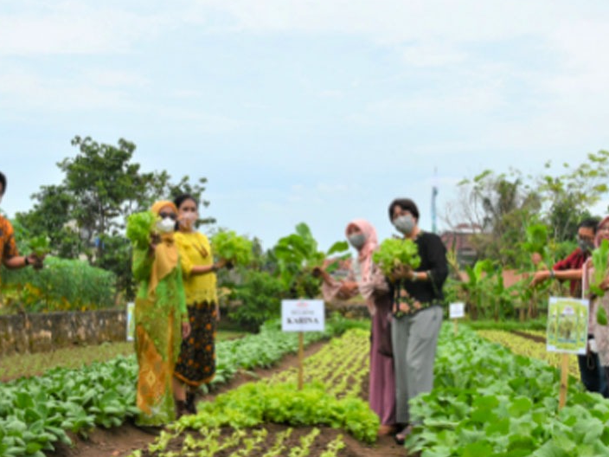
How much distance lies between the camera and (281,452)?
4.62 meters

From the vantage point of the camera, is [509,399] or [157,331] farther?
[157,331]

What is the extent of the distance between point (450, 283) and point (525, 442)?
18289 mm

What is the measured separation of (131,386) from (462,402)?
2.83 m

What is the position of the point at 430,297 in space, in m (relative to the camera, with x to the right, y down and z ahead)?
(0.97, 0.53, 5.80)

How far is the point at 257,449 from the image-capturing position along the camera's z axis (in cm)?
463

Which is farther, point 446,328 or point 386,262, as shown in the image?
point 446,328

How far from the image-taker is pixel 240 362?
10.3m

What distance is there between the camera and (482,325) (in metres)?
20.4

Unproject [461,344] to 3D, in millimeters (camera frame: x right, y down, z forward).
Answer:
(2020, 1498, 9697)

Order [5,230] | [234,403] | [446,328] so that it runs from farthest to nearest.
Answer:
[446,328], [5,230], [234,403]

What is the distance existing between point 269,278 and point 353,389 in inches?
475

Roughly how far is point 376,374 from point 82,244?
15568 millimetres

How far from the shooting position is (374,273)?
6018mm

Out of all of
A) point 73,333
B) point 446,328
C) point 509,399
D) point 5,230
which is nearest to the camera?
point 509,399

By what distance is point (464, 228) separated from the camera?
37.9 metres

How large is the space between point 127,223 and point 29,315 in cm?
777

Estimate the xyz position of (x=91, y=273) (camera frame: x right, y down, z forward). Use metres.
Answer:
(-4.68, 1.00, 16.58)

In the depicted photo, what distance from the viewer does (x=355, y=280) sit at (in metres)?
7.04

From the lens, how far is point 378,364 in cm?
619

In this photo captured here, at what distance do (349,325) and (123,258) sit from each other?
6.10m

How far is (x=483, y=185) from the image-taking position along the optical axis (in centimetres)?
3529
